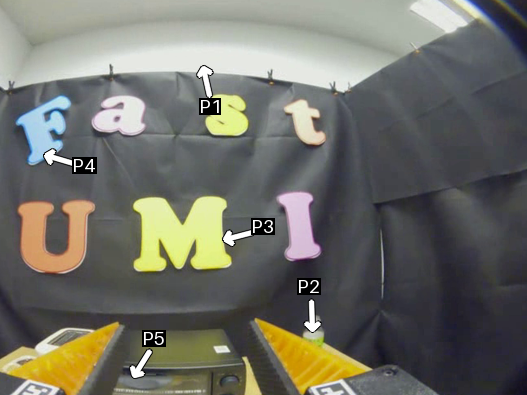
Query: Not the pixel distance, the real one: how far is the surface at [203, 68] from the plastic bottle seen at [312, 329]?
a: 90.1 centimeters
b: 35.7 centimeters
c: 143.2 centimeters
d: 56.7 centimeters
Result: c
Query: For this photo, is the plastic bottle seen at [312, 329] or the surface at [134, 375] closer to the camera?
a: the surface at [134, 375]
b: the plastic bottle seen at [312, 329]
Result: a
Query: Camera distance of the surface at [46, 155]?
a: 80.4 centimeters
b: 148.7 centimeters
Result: a
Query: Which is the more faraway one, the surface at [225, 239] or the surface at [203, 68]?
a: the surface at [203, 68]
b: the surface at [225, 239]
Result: a
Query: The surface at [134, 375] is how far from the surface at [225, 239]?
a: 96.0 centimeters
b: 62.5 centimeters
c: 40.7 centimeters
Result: b
